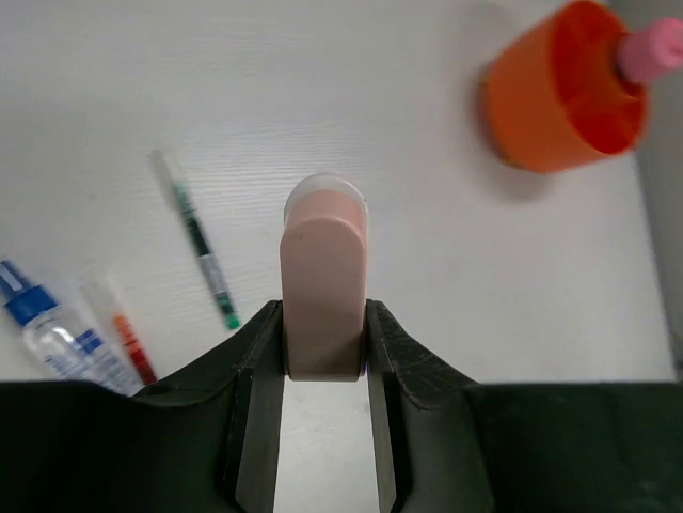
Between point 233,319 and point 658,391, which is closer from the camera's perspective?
point 658,391

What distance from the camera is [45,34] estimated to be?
27.6 cm

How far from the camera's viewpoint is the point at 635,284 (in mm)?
546

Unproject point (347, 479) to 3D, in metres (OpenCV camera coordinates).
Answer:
(0.000, 0.030, 0.057)

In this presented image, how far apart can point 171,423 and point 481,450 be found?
2.4cm

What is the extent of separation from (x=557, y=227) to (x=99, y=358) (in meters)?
0.474

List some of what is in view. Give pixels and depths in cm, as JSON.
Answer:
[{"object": "bottle", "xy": [54, 332], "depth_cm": 25.1}, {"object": "green pen", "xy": [203, 252], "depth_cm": 30.7}, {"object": "eraser", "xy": [326, 267], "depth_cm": 10.7}, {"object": "tub", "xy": [535, 107], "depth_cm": 37.5}, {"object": "red pen", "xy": [126, 337], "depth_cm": 28.0}]

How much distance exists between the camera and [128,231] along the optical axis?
0.289 meters

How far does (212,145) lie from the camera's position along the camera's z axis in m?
0.319

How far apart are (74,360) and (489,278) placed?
0.366 metres

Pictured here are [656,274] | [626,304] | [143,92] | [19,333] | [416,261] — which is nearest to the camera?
[19,333]

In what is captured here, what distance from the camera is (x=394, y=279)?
0.382 m

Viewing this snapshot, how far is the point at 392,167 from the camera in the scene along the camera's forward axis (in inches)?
15.37

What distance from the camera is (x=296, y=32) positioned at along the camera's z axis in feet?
1.171

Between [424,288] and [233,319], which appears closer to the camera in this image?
[233,319]

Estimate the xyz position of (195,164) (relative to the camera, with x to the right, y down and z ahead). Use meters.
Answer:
(-0.112, -0.074, 0.312)

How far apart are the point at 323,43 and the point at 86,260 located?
263 mm

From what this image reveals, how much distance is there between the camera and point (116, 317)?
281mm
